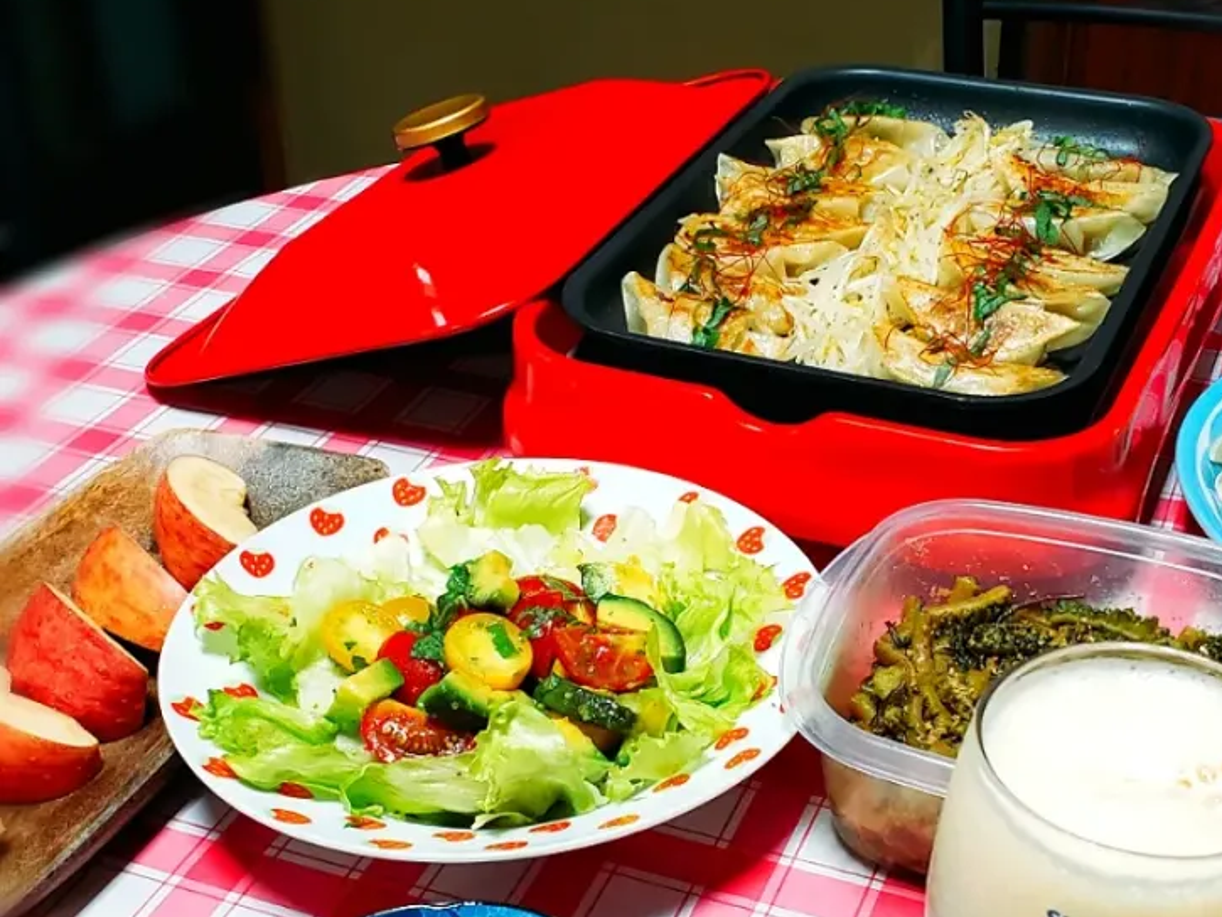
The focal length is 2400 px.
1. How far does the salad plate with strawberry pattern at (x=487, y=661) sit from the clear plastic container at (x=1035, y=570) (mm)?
Roughly 178 mm in a straight line.
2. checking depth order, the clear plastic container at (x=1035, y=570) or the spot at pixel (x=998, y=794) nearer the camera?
It looks like the spot at pixel (x=998, y=794) is nearer.
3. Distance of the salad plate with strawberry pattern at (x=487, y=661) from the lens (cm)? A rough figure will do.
Looks like 76 cm.
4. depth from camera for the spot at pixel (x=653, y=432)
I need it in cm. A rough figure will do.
Around 87 cm.
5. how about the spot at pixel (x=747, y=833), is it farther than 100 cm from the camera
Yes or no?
no
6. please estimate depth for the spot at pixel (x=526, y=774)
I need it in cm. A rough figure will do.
I'd estimate 72 cm.
